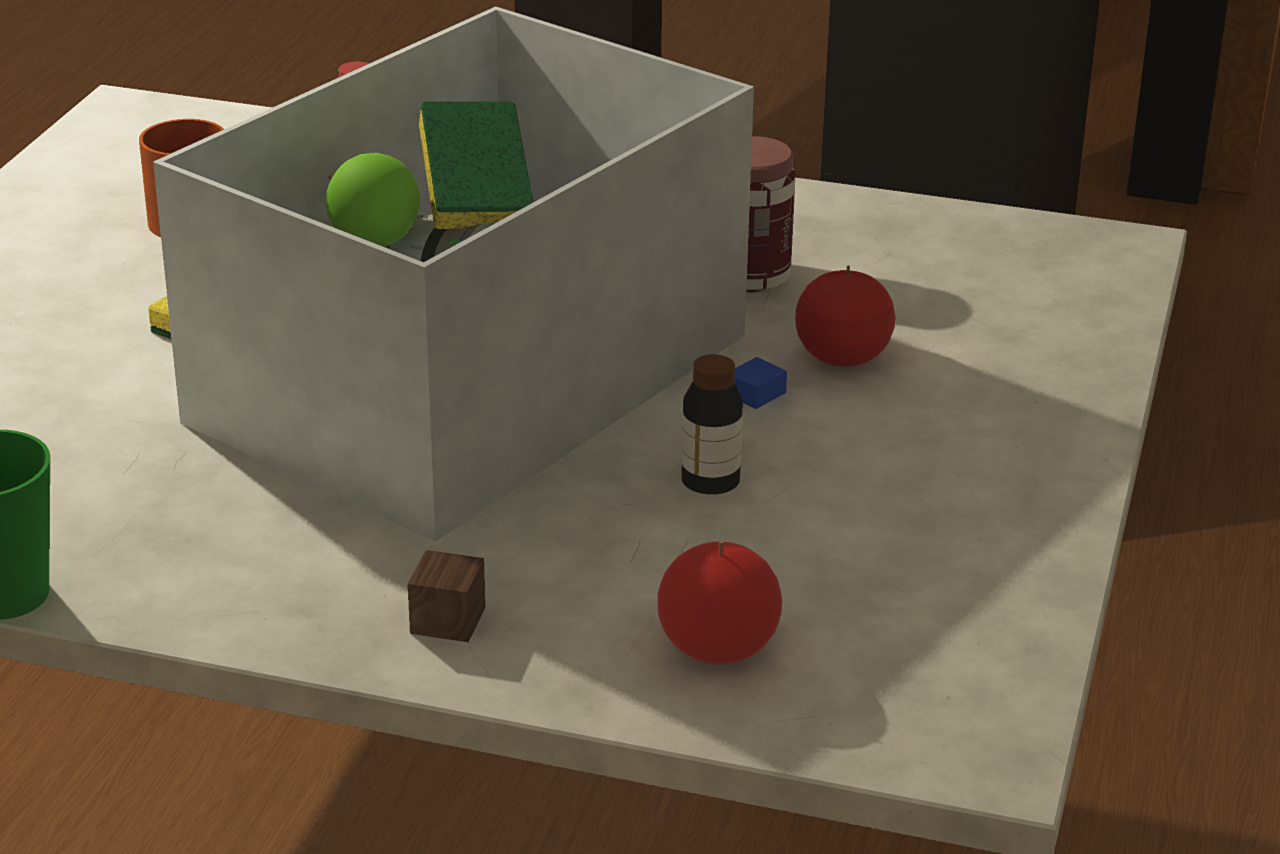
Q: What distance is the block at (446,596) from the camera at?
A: 5.3 feet
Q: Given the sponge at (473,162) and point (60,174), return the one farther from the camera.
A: point (60,174)
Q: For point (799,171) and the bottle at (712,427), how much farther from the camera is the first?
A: 7.4 feet
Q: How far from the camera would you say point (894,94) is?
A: 9.1 feet
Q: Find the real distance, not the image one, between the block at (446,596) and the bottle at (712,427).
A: 0.8 feet
